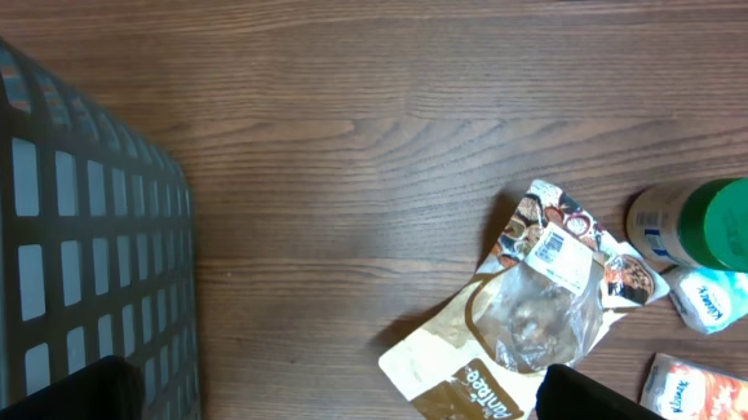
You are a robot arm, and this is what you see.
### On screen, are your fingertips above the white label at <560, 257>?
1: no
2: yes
1

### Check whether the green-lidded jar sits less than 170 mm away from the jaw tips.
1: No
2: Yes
1

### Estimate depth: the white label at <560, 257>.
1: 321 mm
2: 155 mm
1

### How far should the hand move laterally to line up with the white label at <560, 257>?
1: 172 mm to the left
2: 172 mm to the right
2

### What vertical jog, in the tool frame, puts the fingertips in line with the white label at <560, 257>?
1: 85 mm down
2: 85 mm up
1

